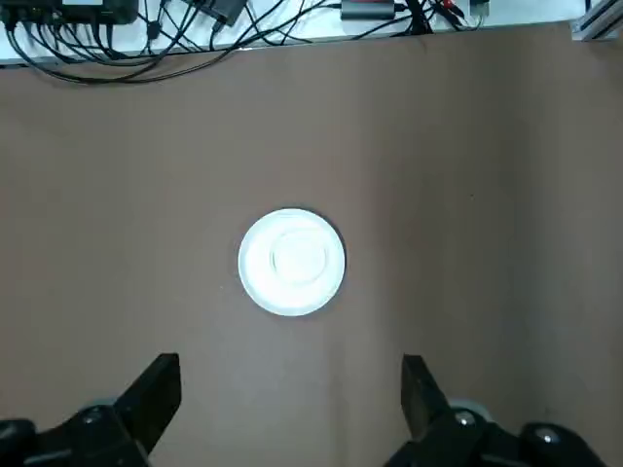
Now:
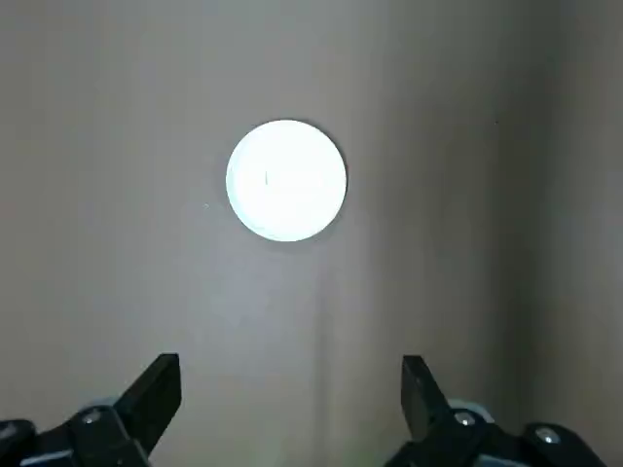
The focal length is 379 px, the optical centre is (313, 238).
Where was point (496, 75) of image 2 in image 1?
[468, 159]
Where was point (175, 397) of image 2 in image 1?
on the gripper
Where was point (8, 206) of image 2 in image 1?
[45, 296]
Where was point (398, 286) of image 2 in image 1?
[401, 352]
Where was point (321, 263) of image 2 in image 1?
[328, 333]
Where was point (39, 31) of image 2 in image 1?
[82, 149]
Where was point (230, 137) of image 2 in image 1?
[241, 225]
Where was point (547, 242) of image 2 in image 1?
[535, 302]
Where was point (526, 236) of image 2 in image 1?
[515, 298]
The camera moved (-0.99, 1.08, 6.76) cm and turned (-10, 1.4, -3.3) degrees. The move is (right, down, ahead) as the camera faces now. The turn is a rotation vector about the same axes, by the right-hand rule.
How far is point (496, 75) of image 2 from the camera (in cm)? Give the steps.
In image 1: (468, 159)
Lens distortion: small
Corrected for the turn = (468, 159) rotated by (10, -1.4, 3.3) degrees = (471, 97)
Shift in x = 471 - 496 = -25 px
Pixels from centre = 471 - 313 = 158 px
Depth = (focal length * move right - pixels from centre * move ahead) / shift = (379 * (-0.99) - 158 * 6.76) / (-25) = (-375.21 - 1068.08) / (-25) = -1443.29 / (-25) = 57.7 cm
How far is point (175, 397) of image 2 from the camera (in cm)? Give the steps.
In image 1: it moves with the camera, so can't triangulate
Depth ~ 14.1 cm
